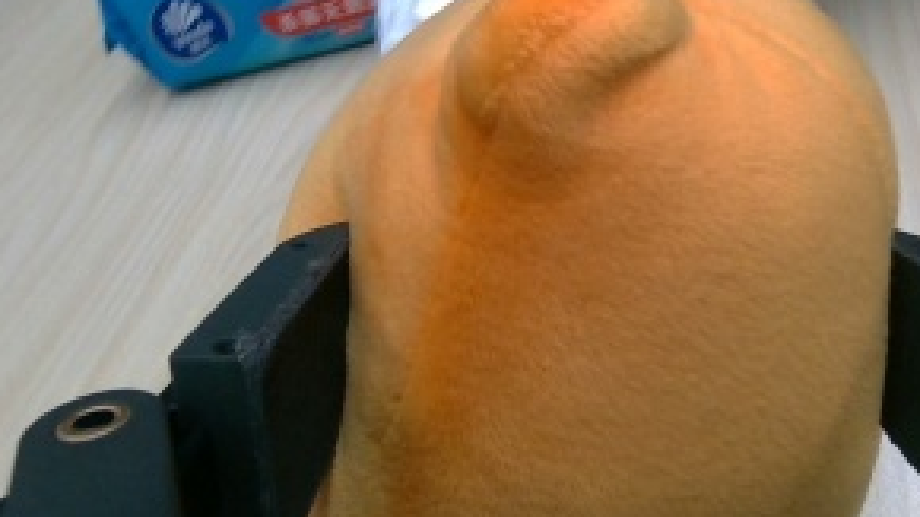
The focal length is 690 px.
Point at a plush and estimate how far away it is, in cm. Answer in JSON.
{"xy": [598, 166], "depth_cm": 7.1}
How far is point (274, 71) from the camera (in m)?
0.31
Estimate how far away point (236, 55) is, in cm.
30.2
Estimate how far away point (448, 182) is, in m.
0.07
